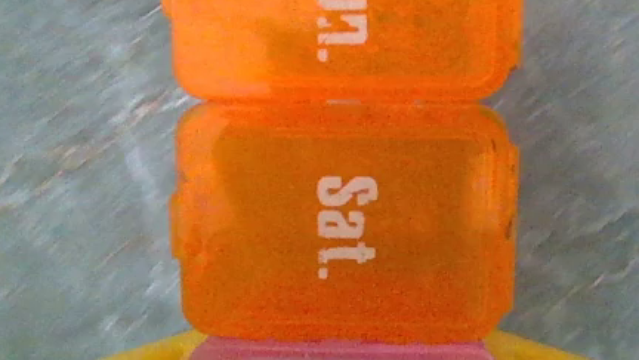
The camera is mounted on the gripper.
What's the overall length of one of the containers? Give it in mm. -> 40 millimeters
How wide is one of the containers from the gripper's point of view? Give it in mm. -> 28 millimeters
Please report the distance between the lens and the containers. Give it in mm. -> 66 millimeters
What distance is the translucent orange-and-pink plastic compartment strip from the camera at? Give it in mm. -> 65 millimeters
